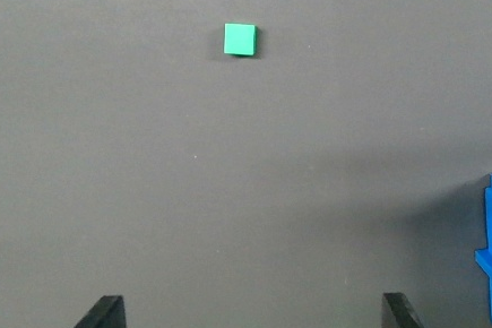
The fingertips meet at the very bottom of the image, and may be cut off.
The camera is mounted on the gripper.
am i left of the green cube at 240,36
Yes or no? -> no
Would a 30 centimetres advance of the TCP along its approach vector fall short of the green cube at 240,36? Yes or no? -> yes
